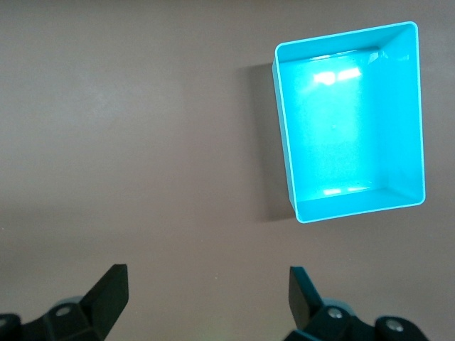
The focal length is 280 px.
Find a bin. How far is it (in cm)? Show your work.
Position in the image: (284, 128)
Opposite edges: (342, 33), (366, 212)
Size in pixels = sqrt((366 - 342)^2 + (212 - 33)^2) = 181 px
Physical size: about 32.7 cm
Distance = focal length * physical size / size in pixels = 280 * 32.7 / 181 = 50.6 cm
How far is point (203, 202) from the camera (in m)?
0.613
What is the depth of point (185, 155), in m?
0.597
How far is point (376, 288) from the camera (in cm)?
64.6
